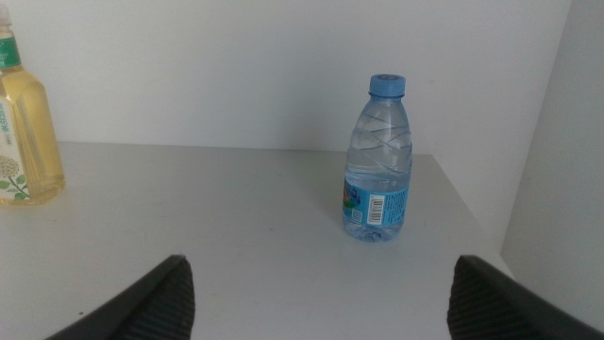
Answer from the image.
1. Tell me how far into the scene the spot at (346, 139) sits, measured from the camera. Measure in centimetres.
65.6 cm
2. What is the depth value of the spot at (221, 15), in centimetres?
56.7 cm
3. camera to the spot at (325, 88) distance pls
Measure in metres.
0.617 m
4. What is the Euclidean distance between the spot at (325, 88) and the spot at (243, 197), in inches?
8.1 in
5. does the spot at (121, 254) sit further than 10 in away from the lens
yes
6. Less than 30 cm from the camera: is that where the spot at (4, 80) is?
no
